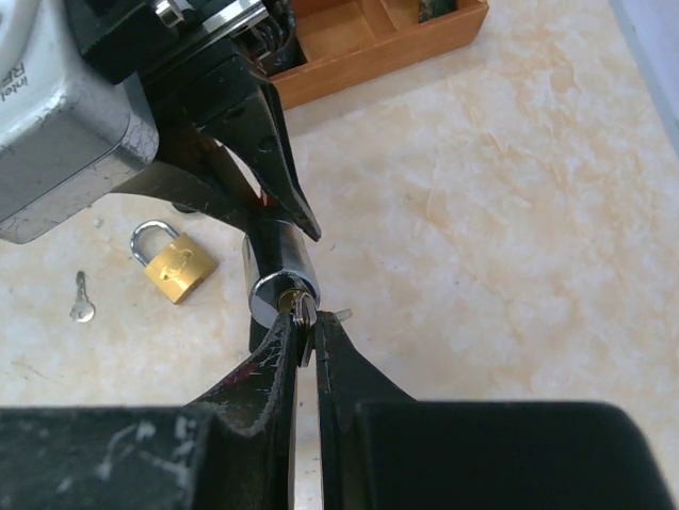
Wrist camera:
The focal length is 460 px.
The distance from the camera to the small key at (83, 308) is 38.3cm.
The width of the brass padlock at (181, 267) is 4.6cm.
